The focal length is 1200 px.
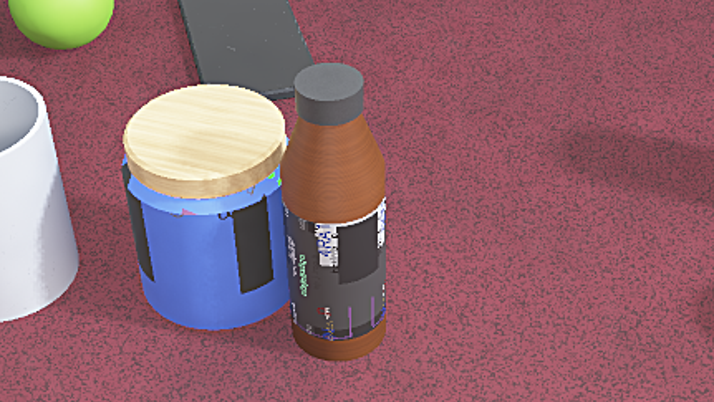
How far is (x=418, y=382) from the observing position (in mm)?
581

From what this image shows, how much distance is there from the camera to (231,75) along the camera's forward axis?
781mm

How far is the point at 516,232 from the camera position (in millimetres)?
666

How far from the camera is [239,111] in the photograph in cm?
58.5

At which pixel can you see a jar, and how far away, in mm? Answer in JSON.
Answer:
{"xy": [207, 205], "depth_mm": 557}

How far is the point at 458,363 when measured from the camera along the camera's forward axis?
0.591 meters

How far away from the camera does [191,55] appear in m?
0.816
